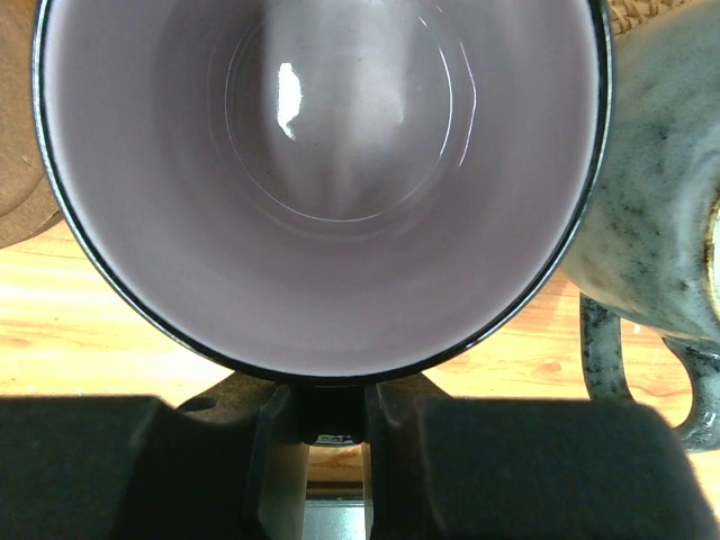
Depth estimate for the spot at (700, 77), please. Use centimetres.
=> 9.1
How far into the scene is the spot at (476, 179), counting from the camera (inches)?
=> 4.2
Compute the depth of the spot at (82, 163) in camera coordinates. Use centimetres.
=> 7.8
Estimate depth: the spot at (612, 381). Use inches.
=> 6.1
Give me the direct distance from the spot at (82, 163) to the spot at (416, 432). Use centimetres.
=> 7.7
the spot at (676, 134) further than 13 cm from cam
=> No
